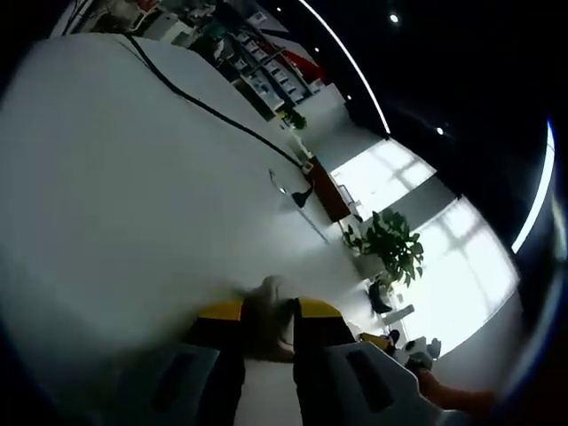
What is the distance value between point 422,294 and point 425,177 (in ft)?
6.964

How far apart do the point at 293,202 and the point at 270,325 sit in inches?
12.40

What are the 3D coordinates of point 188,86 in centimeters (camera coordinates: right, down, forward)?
(-16.0, -23.2, 25.4)

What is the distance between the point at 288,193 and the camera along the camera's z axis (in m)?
0.414

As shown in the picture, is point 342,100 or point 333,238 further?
point 342,100

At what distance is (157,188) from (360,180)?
400.6cm

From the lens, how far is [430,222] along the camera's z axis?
6.819ft

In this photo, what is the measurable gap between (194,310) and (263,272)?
88mm

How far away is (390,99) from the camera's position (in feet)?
9.678

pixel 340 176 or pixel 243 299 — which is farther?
pixel 340 176

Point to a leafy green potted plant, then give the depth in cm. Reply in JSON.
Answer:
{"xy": [390, 244], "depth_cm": 75.6}

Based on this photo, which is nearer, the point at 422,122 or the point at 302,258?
the point at 302,258

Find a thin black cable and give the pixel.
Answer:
[204, 105]

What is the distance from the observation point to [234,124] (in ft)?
0.906

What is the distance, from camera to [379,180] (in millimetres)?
3284

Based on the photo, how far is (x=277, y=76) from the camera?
4.166 meters

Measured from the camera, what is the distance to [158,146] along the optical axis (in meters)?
0.132

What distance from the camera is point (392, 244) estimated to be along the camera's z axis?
753 mm

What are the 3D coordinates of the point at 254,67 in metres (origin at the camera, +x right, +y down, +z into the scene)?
(-0.611, -3.998, 3.917)
